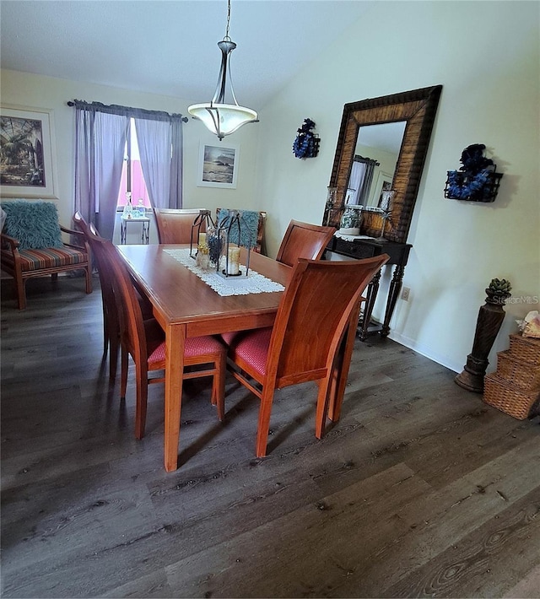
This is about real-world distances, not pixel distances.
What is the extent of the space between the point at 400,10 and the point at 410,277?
7.26ft

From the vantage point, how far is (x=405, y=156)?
3.09 meters

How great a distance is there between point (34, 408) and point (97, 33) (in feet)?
10.2

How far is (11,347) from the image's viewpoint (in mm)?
2594

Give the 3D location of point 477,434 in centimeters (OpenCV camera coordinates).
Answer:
(121, 78, 215)

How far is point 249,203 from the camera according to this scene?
5414 millimetres

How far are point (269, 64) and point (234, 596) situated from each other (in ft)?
14.5

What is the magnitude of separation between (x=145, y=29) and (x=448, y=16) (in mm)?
2441

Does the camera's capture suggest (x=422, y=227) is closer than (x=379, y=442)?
No

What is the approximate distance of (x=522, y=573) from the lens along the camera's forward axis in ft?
4.50

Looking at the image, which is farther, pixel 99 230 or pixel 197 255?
pixel 99 230

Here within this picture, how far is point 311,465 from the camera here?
179cm

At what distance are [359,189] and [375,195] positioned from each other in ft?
0.71

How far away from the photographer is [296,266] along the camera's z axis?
1.34 metres

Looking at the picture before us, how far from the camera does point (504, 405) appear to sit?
2385mm

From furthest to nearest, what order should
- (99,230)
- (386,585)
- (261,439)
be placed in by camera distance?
(99,230)
(261,439)
(386,585)

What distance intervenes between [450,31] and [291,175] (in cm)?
215

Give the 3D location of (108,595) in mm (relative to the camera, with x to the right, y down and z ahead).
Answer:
(-513, 940, 1172)

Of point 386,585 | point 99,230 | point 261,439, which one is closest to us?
point 386,585

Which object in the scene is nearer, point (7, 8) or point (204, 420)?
point (204, 420)

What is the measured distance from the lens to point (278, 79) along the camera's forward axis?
14.0 ft

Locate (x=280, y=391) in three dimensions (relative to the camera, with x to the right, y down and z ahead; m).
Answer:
(0.07, 0.60, 2.40)

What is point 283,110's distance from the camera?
4570 millimetres
